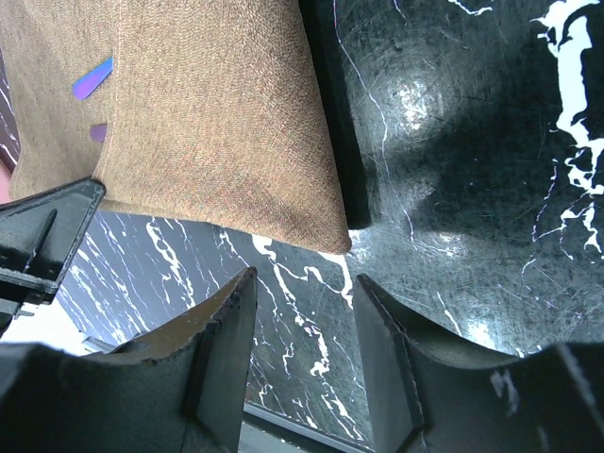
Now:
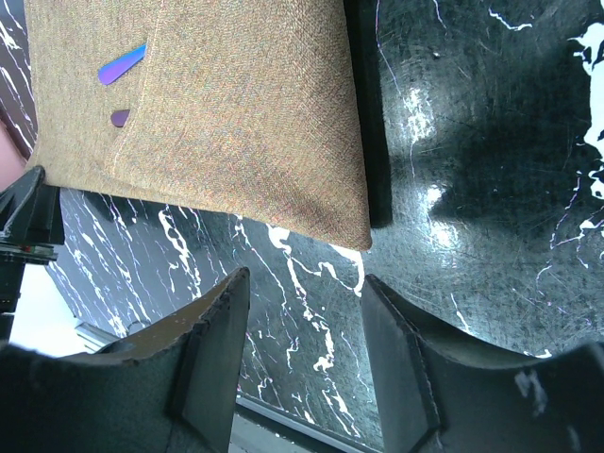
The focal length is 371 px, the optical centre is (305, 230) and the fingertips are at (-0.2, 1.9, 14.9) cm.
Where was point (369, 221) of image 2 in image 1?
[347, 223]
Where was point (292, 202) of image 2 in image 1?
[266, 209]
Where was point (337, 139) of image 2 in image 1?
[303, 141]
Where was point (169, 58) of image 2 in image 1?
[135, 70]
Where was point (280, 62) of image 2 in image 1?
[238, 67]
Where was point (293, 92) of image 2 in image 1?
[254, 96]
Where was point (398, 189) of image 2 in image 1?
[374, 188]
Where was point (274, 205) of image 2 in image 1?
[249, 213]
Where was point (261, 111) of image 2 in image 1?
[225, 119]
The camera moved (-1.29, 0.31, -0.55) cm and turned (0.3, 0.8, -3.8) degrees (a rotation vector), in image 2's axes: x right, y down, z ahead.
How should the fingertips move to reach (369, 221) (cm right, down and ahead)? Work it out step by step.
In image 1: (347, 223)
Lens distortion: small
Without the rotation = (347, 223) rotated by (-0.3, -0.8, 3.8) degrees = (342, 228)
Disparity in x = 342 - 369 = -27 px
Pixels from centre = 342 - 305 = 37 px
Depth = (focal length · move right - pixels from centre · move ahead) / disparity = (371 · (-1.29) - 37 · (-0.55)) / (-27) = (-478.59 - (-20.35)) / (-27) = -458.24 / (-27) = 17.0 cm
Right of the camera = (x - centre x) · depth / focal length = (369 - 305) · 17.0 / 371 = 2.9 cm
Down from the camera = (y - centre y) · depth / focal length = (221 - 230) · 17.0 / 371 = -0.4 cm
Offset = (right, down, depth) - fingertips = (2.9, -0.4, 17.0) - (-0.2, 1.9, 14.9) = (3.1, -2.3, 2.1) cm
Would the fingertips close on that exact spot? no
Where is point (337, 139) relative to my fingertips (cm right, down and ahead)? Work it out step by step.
In image 1: (303, 141)
Lens distortion: small
Without the rotation = (303, 141) rotated by (-0.3, -0.8, 3.8) degrees = (304, 143)
Disparity in x = 304 - 337 = -33 px
Pixels from centre = 304 - 305 = -1 px
Depth = (focal length · move right - pixels from centre · move ahead) / disparity = (371 · (-1.29) - (-1) · (-0.55)) / (-33) = (-478.59 - 0.55) / (-33) = -479.14 / (-33) = 14.5 cm
Right of the camera = (x - centre x) · depth / focal length = (337 - 305) · 14.5 / 371 = 1.3 cm
Down from the camera = (y - centre y) · depth / focal length = (139 - 230) · 14.5 / 371 = -3.6 cm
Offset = (right, down, depth) - fingertips = (1.3, -3.6, 14.5) - (-0.2, 1.9, 14.9) = (1.5, -5.5, -0.4) cm
Would the fingertips close on that exact spot? no
